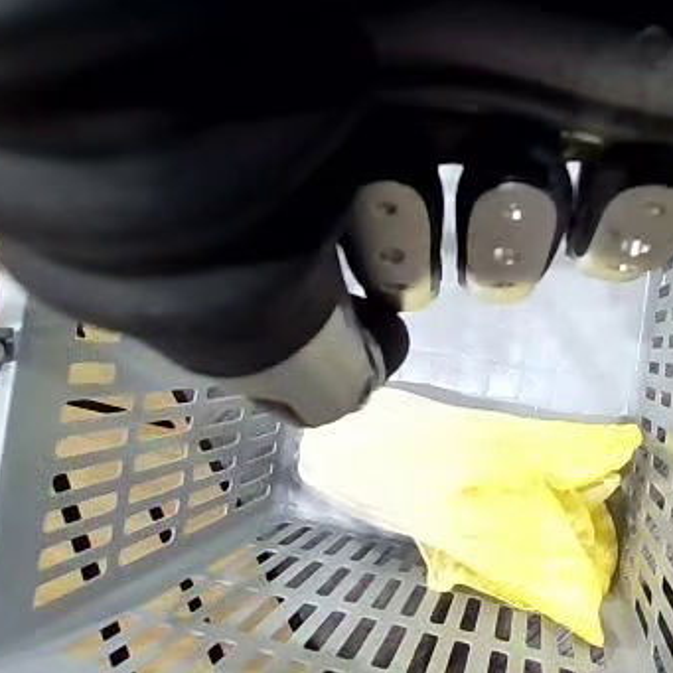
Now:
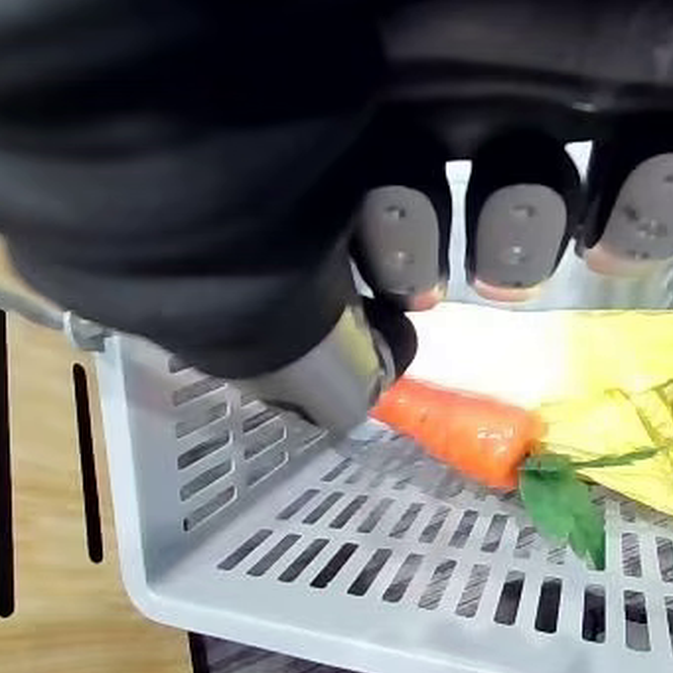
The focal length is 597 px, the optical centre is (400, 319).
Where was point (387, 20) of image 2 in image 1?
on the gripper
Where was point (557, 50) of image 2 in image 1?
on the gripper
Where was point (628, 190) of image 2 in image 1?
on the gripper
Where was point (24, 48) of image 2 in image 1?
on the gripper
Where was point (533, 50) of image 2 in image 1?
on the gripper
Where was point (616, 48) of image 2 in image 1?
on the gripper
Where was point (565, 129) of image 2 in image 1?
on the gripper
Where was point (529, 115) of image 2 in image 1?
on the gripper
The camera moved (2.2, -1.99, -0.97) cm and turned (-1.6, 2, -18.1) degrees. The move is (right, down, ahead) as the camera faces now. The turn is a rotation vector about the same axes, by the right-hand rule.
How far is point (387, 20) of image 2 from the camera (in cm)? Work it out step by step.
Match in image 1: it moves with the camera, so can't triangulate
Depth by eye ≈ 6.2 cm
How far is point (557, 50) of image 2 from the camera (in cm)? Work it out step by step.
Match in image 1: it moves with the camera, so can't triangulate
Depth by eye ≈ 6.9 cm
